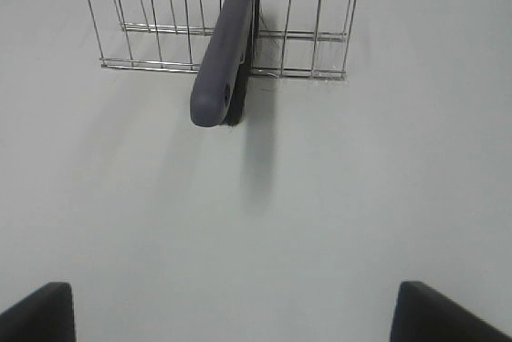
Input: whats the distance gripper tips -> the brush handle at 213,87
Measure in mm. Roughly is fine. Return JSON.
Output: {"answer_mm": 242}
